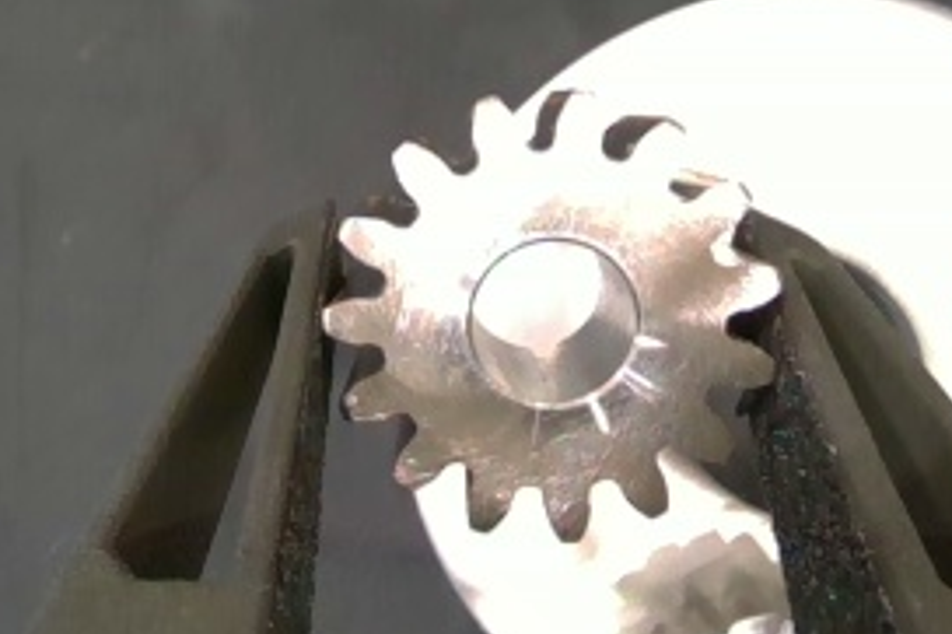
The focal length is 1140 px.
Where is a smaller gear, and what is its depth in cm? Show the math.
Pixel: (551, 355)
Opposite edges: (399, 180), (711, 461)
Size in pixels = sqrt((711 - 399)^2 + (461 - 180)^2) = 420 px
Actual size ≈ 3.9 cm
Distance = focal length * actual size / size in pixels = 1140 * 3.9 / 420 = 10.6 cm
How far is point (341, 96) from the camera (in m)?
0.208
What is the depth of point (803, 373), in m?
0.096
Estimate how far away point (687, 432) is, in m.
0.105
